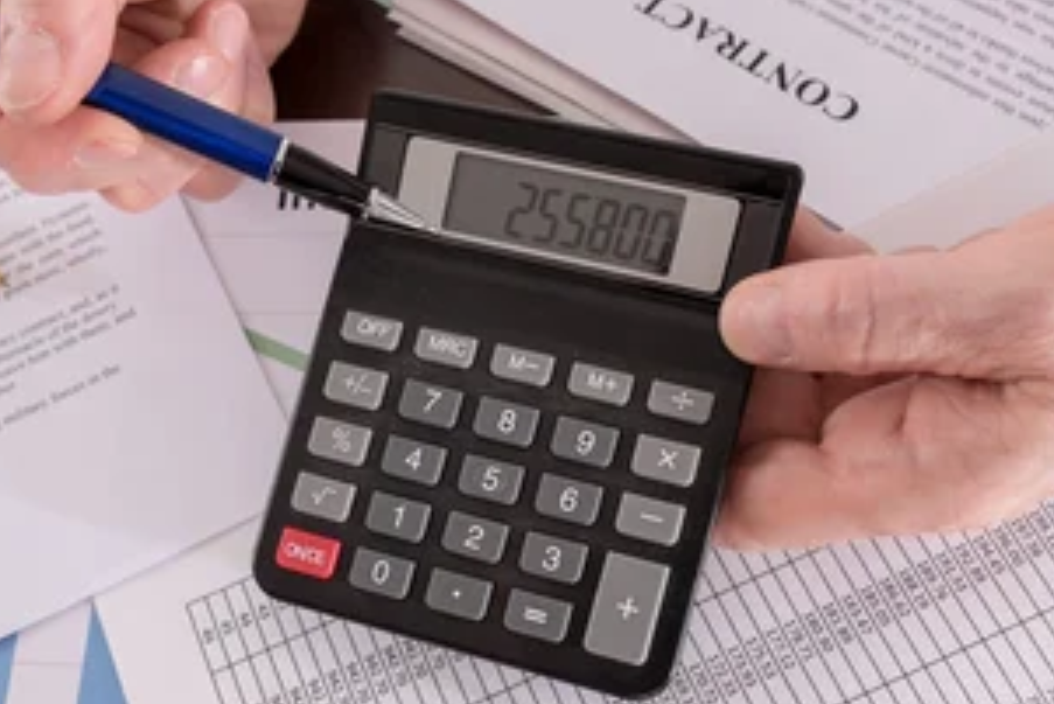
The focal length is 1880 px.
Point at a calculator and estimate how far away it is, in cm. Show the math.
Location: (523, 390)
Opposite edges: (446, 642), (607, 131)
Apparent size = sqrt((607 - 446)**2 + (642 - 131)**2) = 536 px
Real size ~ 12.7 cm
Distance from the camera = focal length * real size / apparent size = 1880 * 12.7 / 536 = 44.5 cm
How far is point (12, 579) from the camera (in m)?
0.47
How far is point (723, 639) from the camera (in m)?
0.44
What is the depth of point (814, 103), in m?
0.49
